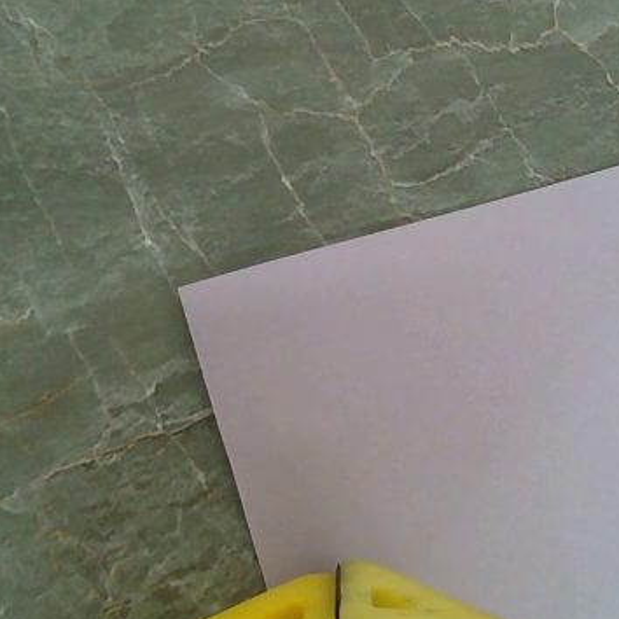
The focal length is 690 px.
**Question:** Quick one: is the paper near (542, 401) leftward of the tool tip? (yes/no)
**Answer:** no

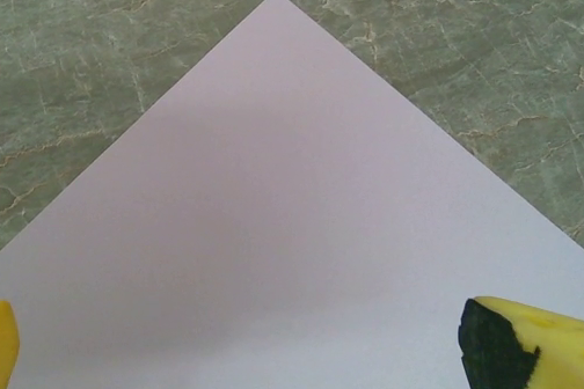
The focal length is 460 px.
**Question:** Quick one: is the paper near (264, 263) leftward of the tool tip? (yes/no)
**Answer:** no

